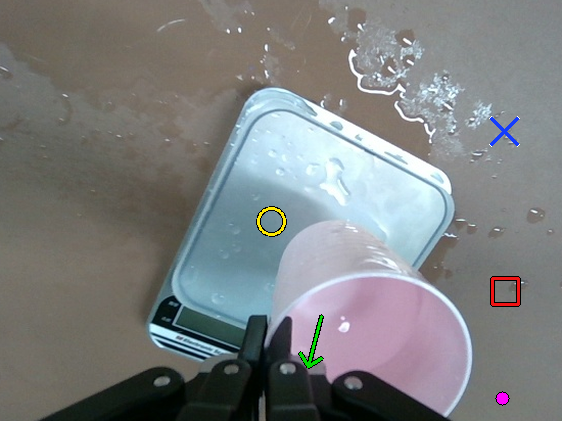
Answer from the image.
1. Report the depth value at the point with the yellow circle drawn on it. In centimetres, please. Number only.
23.6
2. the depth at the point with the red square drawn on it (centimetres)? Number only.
30.6
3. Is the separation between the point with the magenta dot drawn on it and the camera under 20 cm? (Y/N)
N
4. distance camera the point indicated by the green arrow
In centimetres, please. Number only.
13.0
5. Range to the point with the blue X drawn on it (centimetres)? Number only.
26.1
